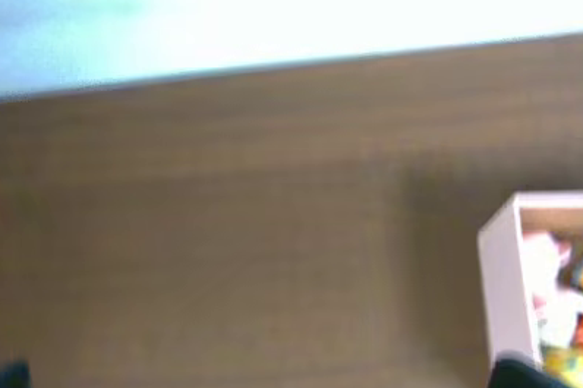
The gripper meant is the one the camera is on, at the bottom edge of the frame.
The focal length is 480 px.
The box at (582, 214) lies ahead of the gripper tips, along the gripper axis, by 12.4 inches.
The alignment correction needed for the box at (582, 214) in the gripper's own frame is 11.3 inches right and 4.6 inches down.
